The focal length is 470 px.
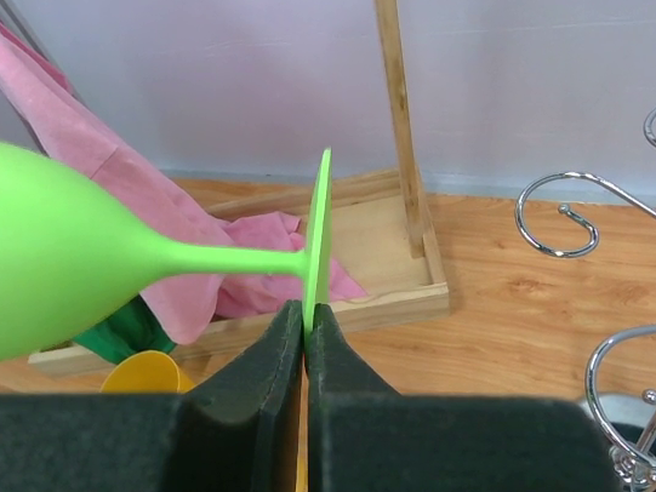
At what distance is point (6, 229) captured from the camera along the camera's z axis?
0.460 feet

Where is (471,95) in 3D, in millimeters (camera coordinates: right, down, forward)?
(189, -199, 624)

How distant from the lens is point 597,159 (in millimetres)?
638

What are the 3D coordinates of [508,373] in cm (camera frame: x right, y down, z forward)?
(20.5, 14.5, 52.9)

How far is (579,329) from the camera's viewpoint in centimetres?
54.4

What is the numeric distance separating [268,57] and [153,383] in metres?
0.464

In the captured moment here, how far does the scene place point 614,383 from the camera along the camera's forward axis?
0.497 m

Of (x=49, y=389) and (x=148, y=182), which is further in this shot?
(x=49, y=389)

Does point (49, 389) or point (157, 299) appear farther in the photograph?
point (49, 389)

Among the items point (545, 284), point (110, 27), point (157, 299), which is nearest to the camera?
point (157, 299)

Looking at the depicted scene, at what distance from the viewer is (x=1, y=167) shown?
14.9cm

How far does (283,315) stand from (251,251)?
38 millimetres

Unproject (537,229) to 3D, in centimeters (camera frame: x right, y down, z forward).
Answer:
(28.8, -2.2, 64.5)

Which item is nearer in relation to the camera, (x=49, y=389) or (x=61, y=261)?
(x=61, y=261)

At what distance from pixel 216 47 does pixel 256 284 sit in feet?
1.164

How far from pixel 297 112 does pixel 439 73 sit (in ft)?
0.749

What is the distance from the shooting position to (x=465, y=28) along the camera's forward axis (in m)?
0.559

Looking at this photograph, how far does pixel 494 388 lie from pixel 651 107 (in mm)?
385

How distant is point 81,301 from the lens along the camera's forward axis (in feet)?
0.497

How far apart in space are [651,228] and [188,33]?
688 millimetres

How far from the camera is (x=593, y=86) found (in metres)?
0.564

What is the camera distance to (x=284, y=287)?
65.0 cm

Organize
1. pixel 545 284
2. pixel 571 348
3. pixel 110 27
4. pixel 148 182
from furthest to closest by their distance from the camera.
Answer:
pixel 110 27 > pixel 545 284 > pixel 571 348 > pixel 148 182
